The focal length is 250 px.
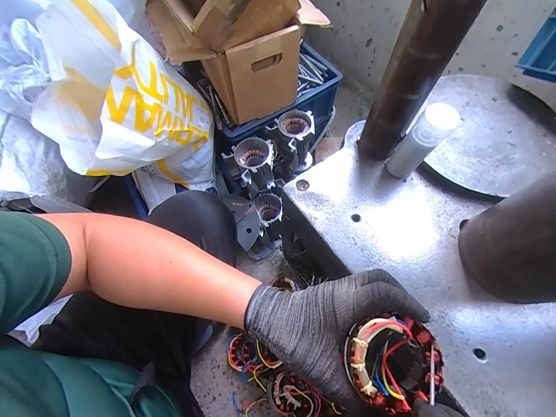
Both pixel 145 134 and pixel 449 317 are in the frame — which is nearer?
pixel 449 317

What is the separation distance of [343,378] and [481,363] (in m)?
0.212

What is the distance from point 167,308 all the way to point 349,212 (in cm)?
29.2

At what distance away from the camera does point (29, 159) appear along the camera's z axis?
479 millimetres

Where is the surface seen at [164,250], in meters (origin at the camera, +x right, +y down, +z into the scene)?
(-0.138, 0.052, 0.305)

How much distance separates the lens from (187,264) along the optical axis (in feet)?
0.975

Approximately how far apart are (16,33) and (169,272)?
2.095 ft

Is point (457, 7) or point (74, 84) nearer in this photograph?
point (457, 7)

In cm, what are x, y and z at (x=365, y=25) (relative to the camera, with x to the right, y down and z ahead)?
(33.8, -70.6, 96.2)

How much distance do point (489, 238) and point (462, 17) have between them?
24.6 cm

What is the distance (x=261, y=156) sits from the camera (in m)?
0.703

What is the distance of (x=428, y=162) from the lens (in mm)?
400

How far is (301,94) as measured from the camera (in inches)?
29.33

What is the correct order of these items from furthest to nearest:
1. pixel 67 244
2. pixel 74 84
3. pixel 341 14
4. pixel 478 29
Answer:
pixel 341 14
pixel 478 29
pixel 74 84
pixel 67 244

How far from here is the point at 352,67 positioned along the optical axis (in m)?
1.136

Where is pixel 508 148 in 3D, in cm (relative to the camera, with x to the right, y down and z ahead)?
(38.3, -10.0, 41.4)

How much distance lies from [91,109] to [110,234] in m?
0.376

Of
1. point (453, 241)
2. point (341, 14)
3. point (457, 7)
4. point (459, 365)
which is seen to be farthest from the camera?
point (341, 14)

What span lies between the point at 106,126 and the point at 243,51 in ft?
0.984

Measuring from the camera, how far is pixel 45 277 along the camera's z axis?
9.46 inches

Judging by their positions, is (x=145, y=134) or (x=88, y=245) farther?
(x=145, y=134)

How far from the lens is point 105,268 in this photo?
28.5 cm

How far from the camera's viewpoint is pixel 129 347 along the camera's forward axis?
366 millimetres
